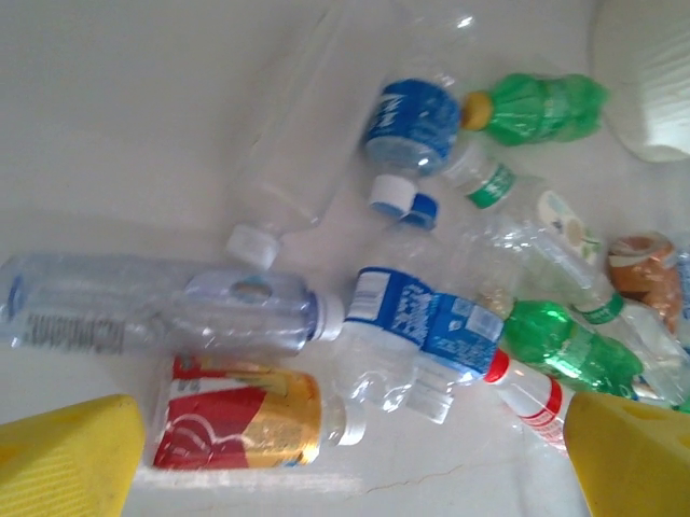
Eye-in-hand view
how far to the red-and-gold labelled bottle near [243, 420] from the fingertips
Reply in plain English.
It's 156 mm.

